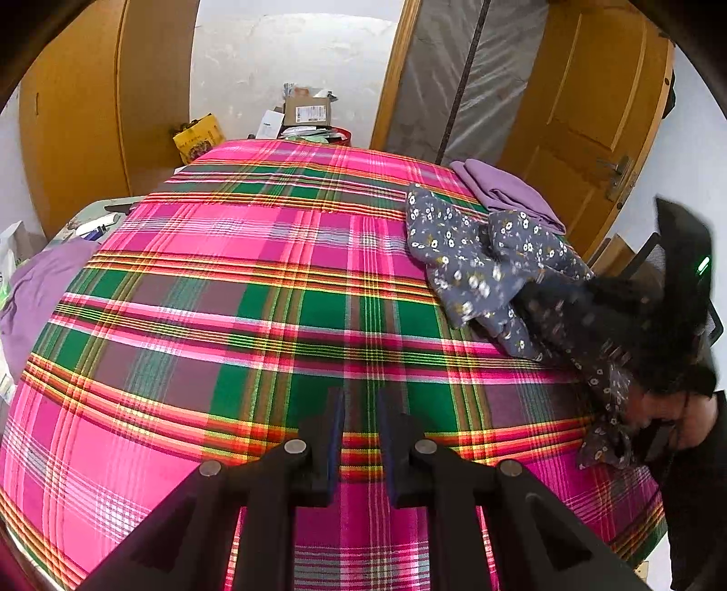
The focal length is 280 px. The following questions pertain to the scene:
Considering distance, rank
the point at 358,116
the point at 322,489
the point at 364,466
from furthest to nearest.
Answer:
the point at 358,116 > the point at 364,466 > the point at 322,489

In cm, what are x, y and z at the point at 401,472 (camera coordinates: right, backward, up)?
(1.2, -7.2, -4.4)

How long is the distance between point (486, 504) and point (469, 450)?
109 millimetres

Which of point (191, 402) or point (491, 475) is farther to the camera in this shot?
point (191, 402)

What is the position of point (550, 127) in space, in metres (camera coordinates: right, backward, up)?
(0.925, -0.880, 0.934)

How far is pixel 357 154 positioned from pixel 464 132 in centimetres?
131.6

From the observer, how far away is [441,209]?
0.912 feet

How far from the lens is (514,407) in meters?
0.187

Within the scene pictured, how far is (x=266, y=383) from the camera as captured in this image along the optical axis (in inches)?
6.64

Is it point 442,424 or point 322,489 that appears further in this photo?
point 442,424

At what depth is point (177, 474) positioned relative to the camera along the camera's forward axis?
117 mm

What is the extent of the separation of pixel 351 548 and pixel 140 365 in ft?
0.599

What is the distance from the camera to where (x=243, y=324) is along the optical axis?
19.4 centimetres

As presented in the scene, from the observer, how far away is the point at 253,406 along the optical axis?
0.157 meters

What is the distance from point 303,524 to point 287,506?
9.0 centimetres

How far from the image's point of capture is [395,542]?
0.386 feet

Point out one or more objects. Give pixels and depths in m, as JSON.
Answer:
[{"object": "plaid bed cover", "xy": [255, 291], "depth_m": 0.215}, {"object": "folded purple cloth", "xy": [509, 191], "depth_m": 0.442}]

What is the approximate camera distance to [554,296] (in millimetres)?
172
